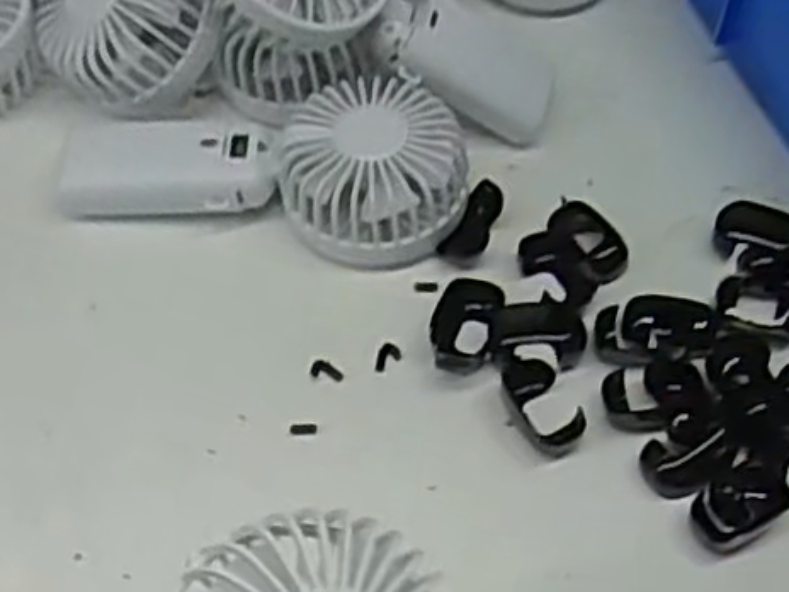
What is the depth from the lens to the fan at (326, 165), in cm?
50.7
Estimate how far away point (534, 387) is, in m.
0.47
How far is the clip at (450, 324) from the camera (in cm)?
48.5
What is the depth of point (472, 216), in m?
0.51
